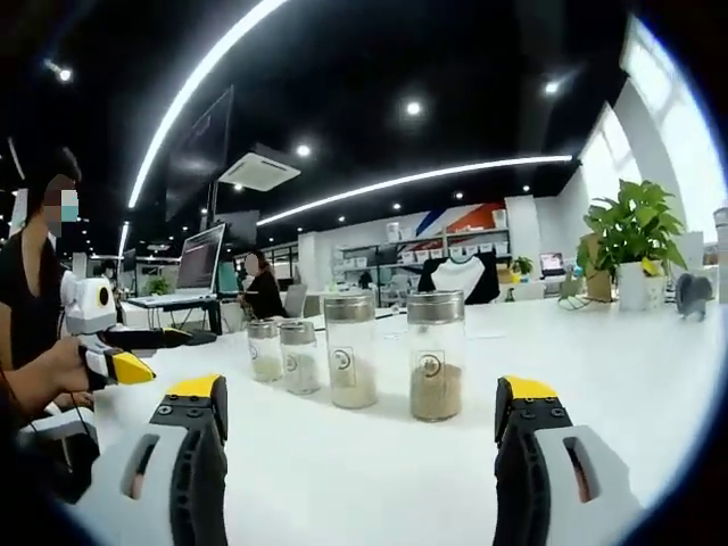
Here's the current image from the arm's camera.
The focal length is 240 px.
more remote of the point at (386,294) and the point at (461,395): The point at (386,294).
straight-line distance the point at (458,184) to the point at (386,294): 2.78 meters.
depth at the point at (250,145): 2.69 meters.
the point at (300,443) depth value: 0.16 meters.
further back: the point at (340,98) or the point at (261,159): The point at (261,159).
